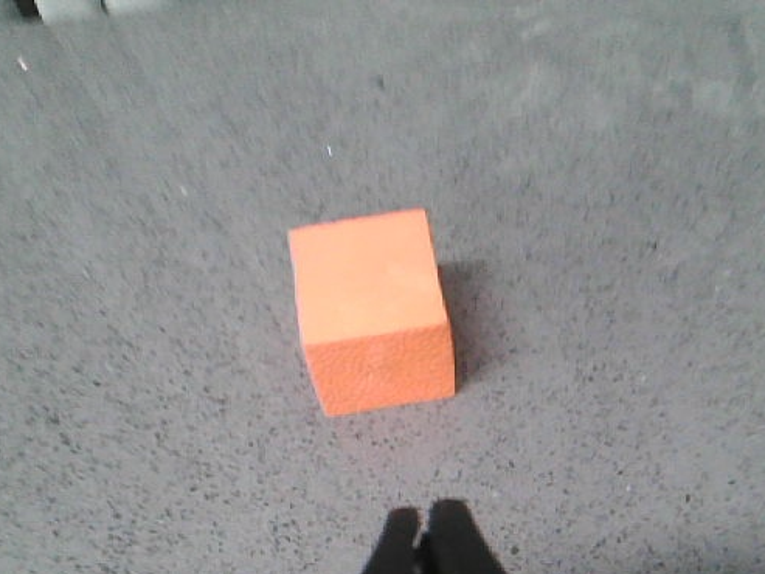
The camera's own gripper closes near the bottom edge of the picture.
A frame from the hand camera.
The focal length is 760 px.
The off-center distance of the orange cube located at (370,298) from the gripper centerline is 2.6 cm to the left.
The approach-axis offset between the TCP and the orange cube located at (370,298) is 19.3 cm.
